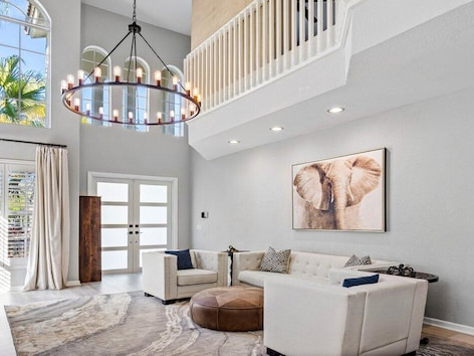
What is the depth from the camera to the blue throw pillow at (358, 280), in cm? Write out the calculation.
Edges: (342, 283), (379, 277)
Actual size parallel to the image plane ≈ 31.6 cm
Apparent size = √((379 − 342)² + (283 − 277)²) = 37 px
Focal length ≈ 430 px
Distance from the camera = focal length × actual size / apparent size = 430 × 31.6 / 37 = 367.2 cm
